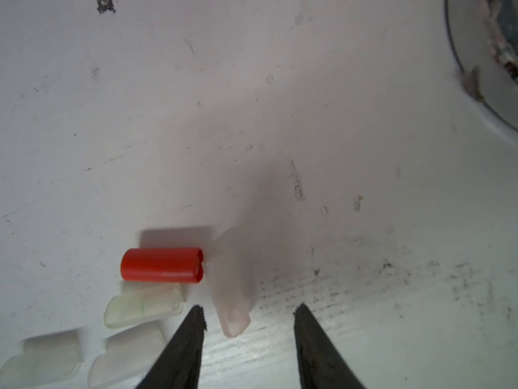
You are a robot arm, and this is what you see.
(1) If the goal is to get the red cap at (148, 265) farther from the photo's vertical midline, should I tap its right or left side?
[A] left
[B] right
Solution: [B] right
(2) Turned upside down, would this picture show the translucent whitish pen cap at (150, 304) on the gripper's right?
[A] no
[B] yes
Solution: [B] yes
